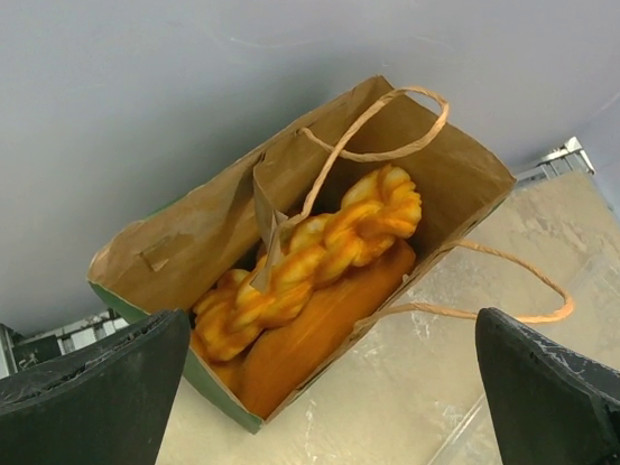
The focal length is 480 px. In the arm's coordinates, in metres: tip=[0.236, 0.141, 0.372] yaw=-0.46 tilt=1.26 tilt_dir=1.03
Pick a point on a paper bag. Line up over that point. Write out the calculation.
Paper bag: pixel (157, 267)
Where the gripper would land: (263, 396)
Error right in the picture ≈ -0.074 m
Error up in the picture ≈ 0.060 m
Picture right, in the arm's axes = (cos(yaw), sin(yaw)) = (cos(-0.46), sin(-0.46)) = (0.896, -0.444)
Picture up, in the arm's axes = (-sin(yaw), cos(yaw)) = (0.444, 0.896)
Move = error right × picture right + error up × picture up = -0.074 × (0.896, -0.444) + 0.060 × (0.444, 0.896) = (-0.040, 0.087) m
Target = tip + move = (0.236, 0.141) + (-0.040, 0.087) = (0.196, 0.228) m
Distance to move = √((-0.040)² + 0.087²) = 0.096 m
Lined up to begin with (within 0.02 m)? 0.096 ≥ 0.02, so no
